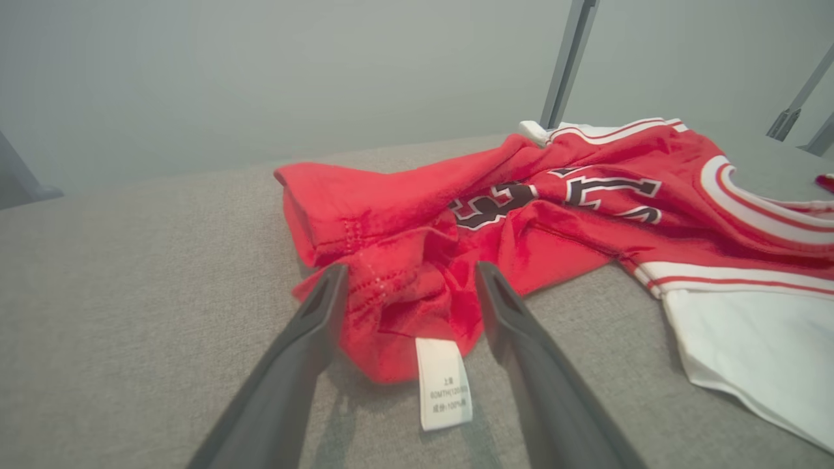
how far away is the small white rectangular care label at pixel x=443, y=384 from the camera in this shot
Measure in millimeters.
approximately 122mm

